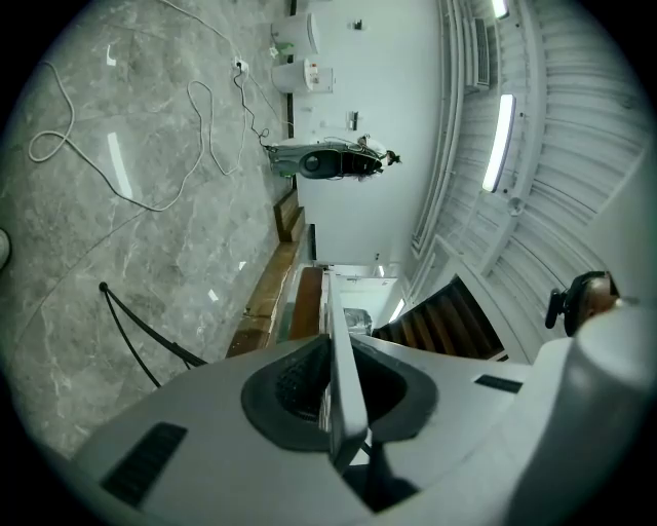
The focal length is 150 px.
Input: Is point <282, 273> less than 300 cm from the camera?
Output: yes
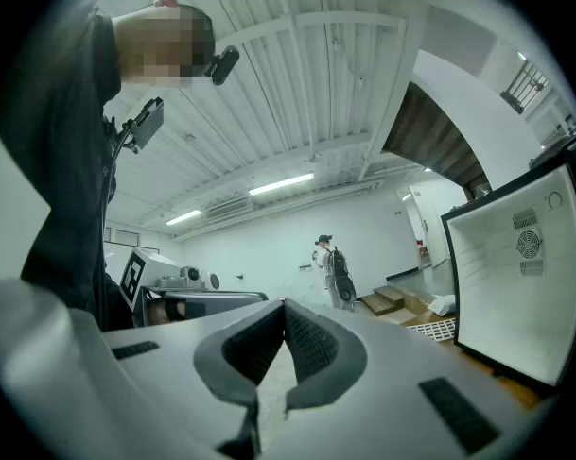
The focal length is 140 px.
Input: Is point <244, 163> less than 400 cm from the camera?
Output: yes
